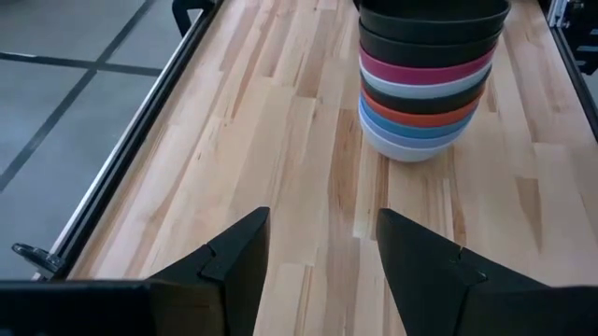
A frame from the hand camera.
With respect to the gripper tips, the lateral displacement of the white bowl seen at column 399, row 90 is 0.095 m to the right.
Using the gripper's own axes, the move from the fingertips to the red-pink bowl seen at column 416, row 76 is 0.106 m to the right, 0.041 m up and 0.224 m forward.
Counting only the direction the gripper points, the black bowl seen at column 420, row 21 is ahead of the jaw tips by 0.208 m.
The range from the camera to the white bowl seen at column 399, row 90 is 0.324 m.
In gripper coordinates, the vertical delta from the gripper's pointing axis to the black bowl seen at column 420, row 21 is 0.090 m up.
To line up with the black bowl seen at column 420, row 21, the gripper must shift right.
